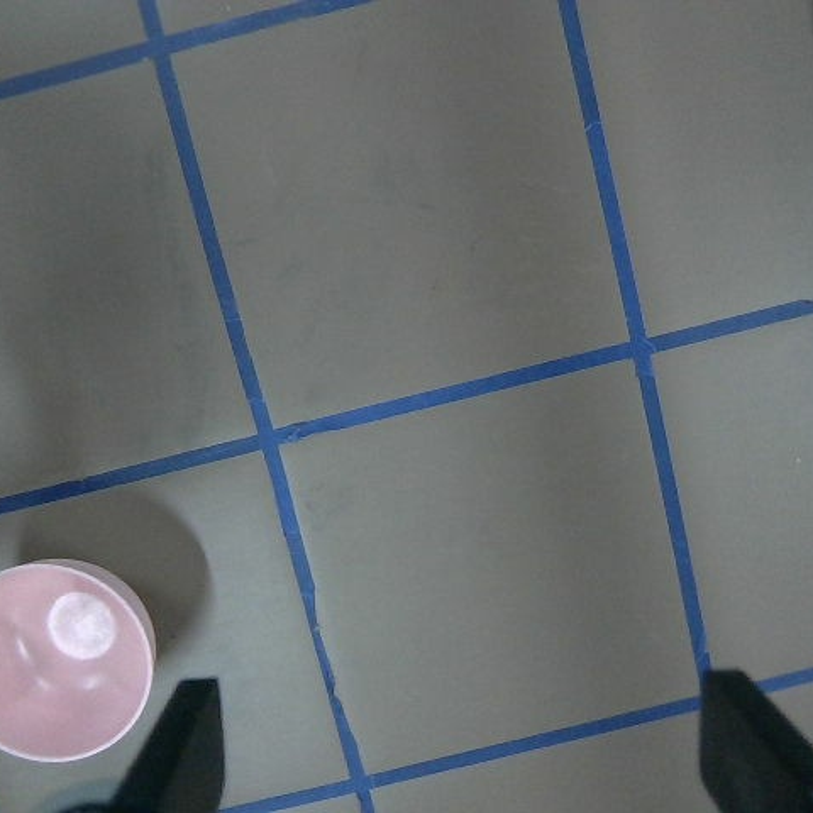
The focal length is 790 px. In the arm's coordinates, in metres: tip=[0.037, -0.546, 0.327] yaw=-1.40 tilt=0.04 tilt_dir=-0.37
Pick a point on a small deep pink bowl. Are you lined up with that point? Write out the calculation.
Small deep pink bowl: at (46, 656)
Where the gripper would land: (412, 464)
Error right in the picture ≈ -0.237 m
Error up in the picture ≈ -0.119 m
Picture right, in the arm's axes = (cos(yaw), sin(yaw)) = (cos(-1.40), sin(-1.40)) = (0.170, -0.985)
Picture up, in the arm's axes = (-sin(yaw), cos(yaw)) = (0.985, 0.170)
Move = error right * picture right + error up * picture up = -0.237 * (0.170, -0.985) + (-0.119) * (0.985, 0.170) = (-0.158, 0.213) m
New position = tip + move = (0.037, -0.546) + (-0.158, 0.213) = (-0.121, -0.333) m
Length of the move = sqrt((-0.158)^2 + 0.213^2) = 0.265 m
Lined up (within 0.02 m)? 0.265 >= 0.02, so no
